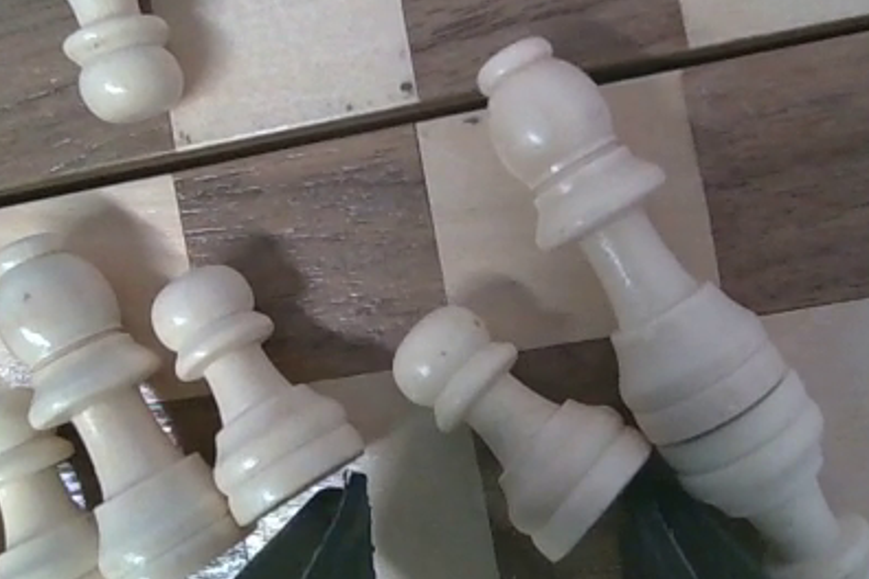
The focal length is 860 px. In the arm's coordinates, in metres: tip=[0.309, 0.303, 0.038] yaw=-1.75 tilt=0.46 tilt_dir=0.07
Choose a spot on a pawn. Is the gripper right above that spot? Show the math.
Pawn: pixel (571, 457)
Going straight down, the gripper lands at: (501, 516)
Error right in the image ≈ 0.008 m
Error up in the image ≈ 0.010 m
Image right, in the arm's axes = (cos(yaw), sin(yaw)) = (cos(-1.75), sin(-1.75)) = (-0.178, -0.984)
Image up, in the arm's axes = (-sin(yaw), cos(yaw)) = (0.984, -0.178)
Move = error right · image right + error up · image up = 0.008 · (-0.178, -0.984) + 0.010 · (0.984, -0.178) = (0.008, -0.010) m
Goal = tip + move = (0.309, 0.303) + (0.008, -0.010) = (0.317, 0.293) m
Distance to move = √(0.008² + (-0.010)²) = 0.013 m
Lined up (within 0.02 m)? 0.013 < 0.02, so yes
